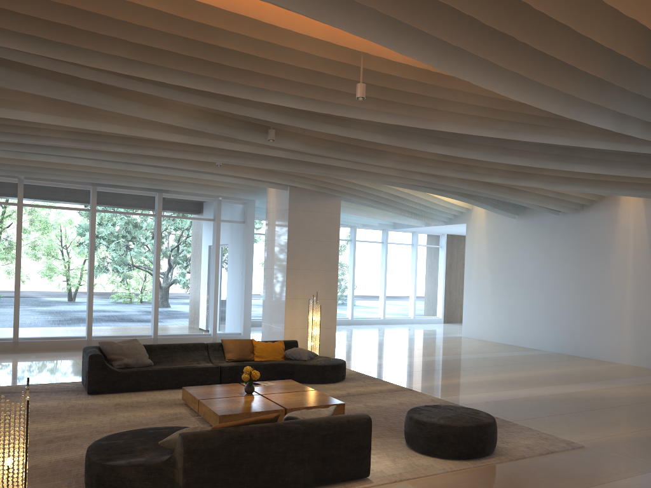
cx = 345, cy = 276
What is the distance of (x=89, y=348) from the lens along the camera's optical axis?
27.2 ft

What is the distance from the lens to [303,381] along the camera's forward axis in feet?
30.0

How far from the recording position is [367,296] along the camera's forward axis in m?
20.5

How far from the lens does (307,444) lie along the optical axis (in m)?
4.66

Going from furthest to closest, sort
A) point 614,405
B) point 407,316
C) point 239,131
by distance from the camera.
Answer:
1. point 407,316
2. point 614,405
3. point 239,131

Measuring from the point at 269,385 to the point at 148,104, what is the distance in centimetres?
396

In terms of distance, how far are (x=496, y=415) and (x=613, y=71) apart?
14.7 ft

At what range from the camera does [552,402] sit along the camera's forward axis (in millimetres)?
8505

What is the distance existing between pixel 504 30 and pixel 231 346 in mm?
6706

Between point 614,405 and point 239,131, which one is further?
point 614,405

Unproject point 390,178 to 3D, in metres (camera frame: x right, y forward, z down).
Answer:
(0.81, 10.03, -1.74)

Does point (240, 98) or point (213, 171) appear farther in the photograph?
point (213, 171)

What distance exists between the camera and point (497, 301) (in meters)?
16.2

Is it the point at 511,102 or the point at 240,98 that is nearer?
the point at 240,98

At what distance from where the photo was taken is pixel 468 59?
4.76 m

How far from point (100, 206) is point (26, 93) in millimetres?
6211

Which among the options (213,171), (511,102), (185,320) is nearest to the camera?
(511,102)

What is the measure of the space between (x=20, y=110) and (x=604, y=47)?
634cm

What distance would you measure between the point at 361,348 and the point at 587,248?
6.02 metres

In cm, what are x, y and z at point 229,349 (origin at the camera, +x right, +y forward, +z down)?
(-191, 932, 120)

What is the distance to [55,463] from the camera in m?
5.12

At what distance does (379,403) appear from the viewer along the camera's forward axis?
7981 mm

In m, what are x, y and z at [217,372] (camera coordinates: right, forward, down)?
(-1.97, 8.68, 1.47)
